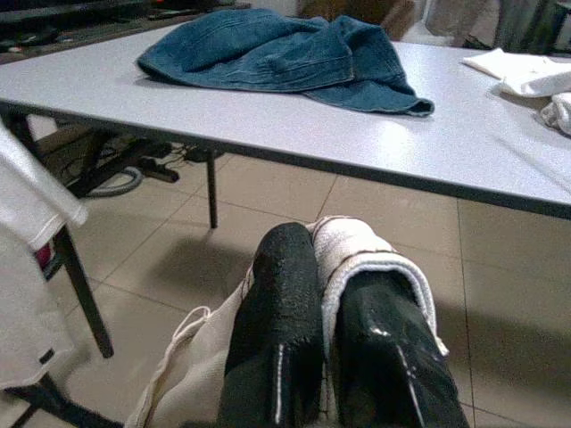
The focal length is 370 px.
Between the spot at pixel (x=65, y=251) and the cream-white garment at (x=373, y=255), the one closer to the camera is the cream-white garment at (x=373, y=255).
From where the picture was taken, the spot at pixel (x=364, y=117) is about 463 mm away.
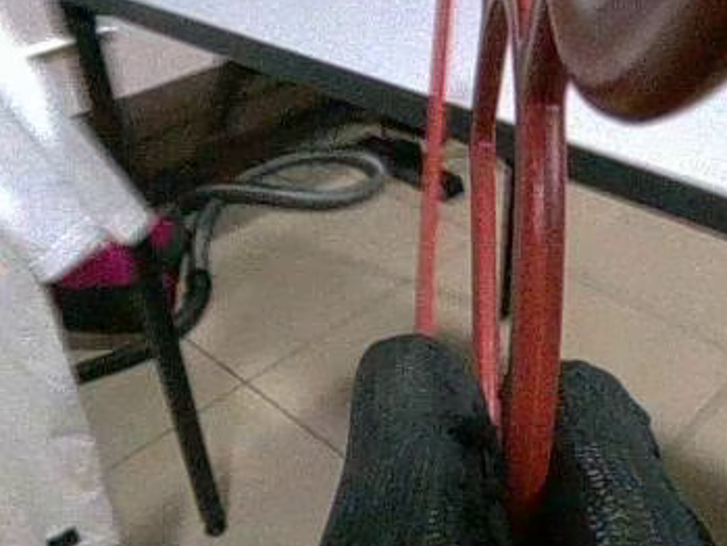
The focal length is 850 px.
Between the spot at pixel (x=30, y=130) and the spot at pixel (x=80, y=84), the one closer to the camera is the spot at pixel (x=30, y=130).
From where the picture was taken, the spot at pixel (x=273, y=5) is about 507 mm away.
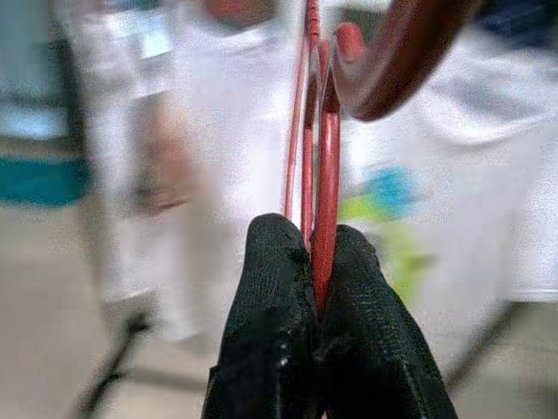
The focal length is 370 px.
Between the spot at pixel (x=151, y=185) and the spot at pixel (x=387, y=323), the one closer to the camera is the spot at pixel (x=387, y=323).
From where the picture was taken, the spot at pixel (x=334, y=308) is about 66 mm away.
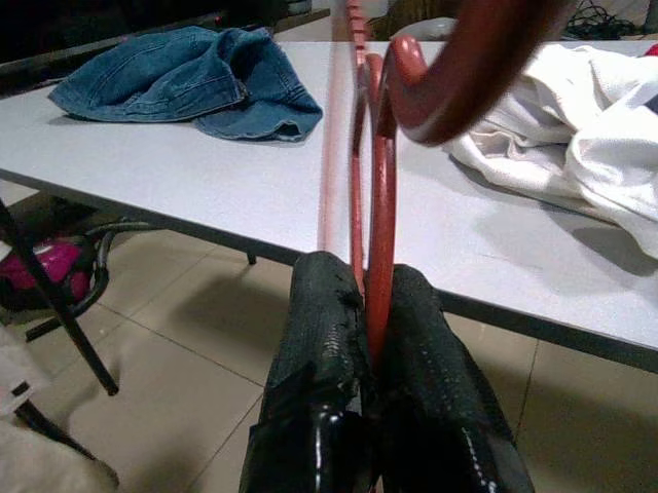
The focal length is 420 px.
Between the spot at pixel (x=618, y=333) and the spot at pixel (x=465, y=359), the one closer to the camera is the spot at pixel (x=465, y=359).
From where the picture was taken, the spot at pixel (x=290, y=146) is about 436 mm away.
